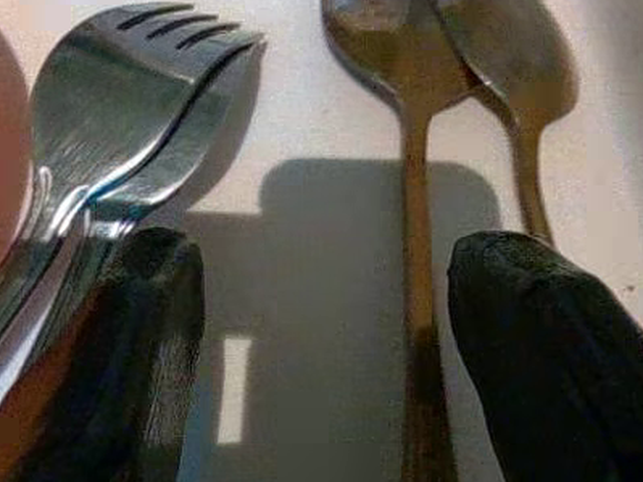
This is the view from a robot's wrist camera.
**Which is nearest the camera out of the spot at pixel x=514, y=347 and the spot at pixel x=352, y=350?**
spot at pixel x=514, y=347

**Compute the norm of the vector from the spot at pixel x=514, y=347 to the spot at pixel x=447, y=194. In cm, please. Just the number.**
5

**Is it more than 4 cm from the camera to the spot at pixel x=630, y=357?**
yes

